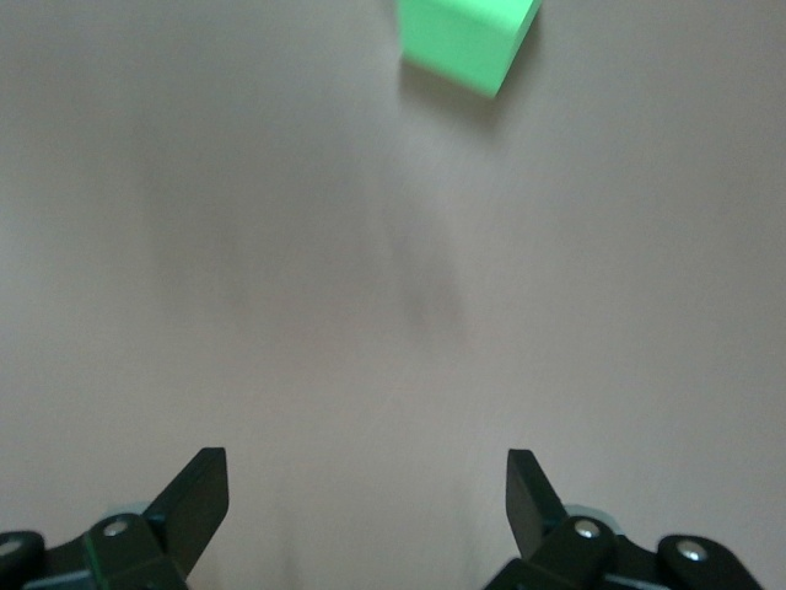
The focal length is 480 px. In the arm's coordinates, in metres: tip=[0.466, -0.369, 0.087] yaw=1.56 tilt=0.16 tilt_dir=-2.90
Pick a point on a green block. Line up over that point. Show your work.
Green block: pixel (464, 39)
Where the gripper would land: (386, 426)
Error right in the image ≈ 0.045 m
Error up in the image ≈ 0.195 m
Image right, in the arm's axes = (cos(yaw), sin(yaw)) = (cos(1.56), sin(1.56)) = (0.011, 1.000)
Image up, in the arm's axes = (-sin(yaw), cos(yaw)) = (-1.000, 0.011)
Move = error right × image right + error up × image up = 0.045 × (0.011, 1.000) + 0.195 × (-1.000, 0.011) = (-0.195, 0.047) m
Target = tip + move = (0.466, -0.369) + (-0.195, 0.047) = (0.271, -0.322) m
Length of the move = √((-0.195)² + 0.047²) = 0.201 m
Lined up to begin with (within 0.02 m)? 0.201 ≥ 0.02, so no
